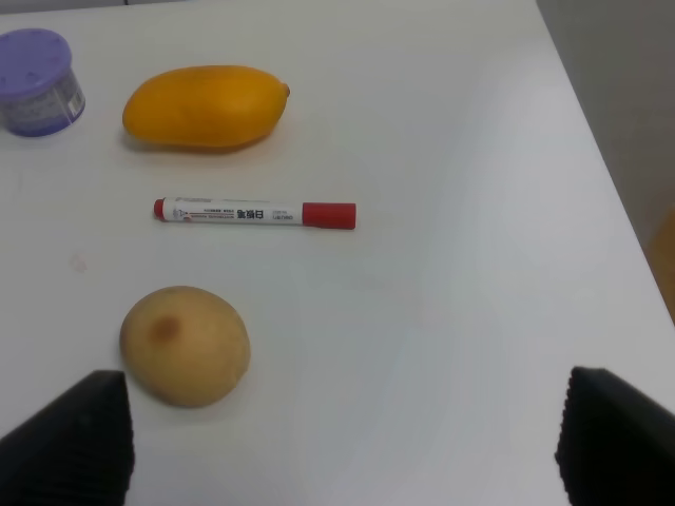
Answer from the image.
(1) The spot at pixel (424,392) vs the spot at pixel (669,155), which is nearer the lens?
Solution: spot at pixel (424,392)
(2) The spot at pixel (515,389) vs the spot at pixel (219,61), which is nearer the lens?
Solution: spot at pixel (515,389)
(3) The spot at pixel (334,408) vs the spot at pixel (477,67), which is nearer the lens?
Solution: spot at pixel (334,408)
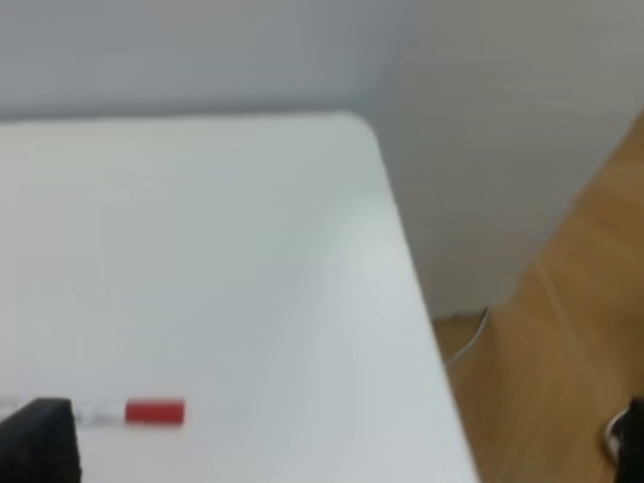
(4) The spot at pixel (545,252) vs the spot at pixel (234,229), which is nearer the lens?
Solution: spot at pixel (234,229)
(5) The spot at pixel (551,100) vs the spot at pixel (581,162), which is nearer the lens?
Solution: spot at pixel (551,100)
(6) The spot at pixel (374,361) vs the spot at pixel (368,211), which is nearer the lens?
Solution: spot at pixel (374,361)
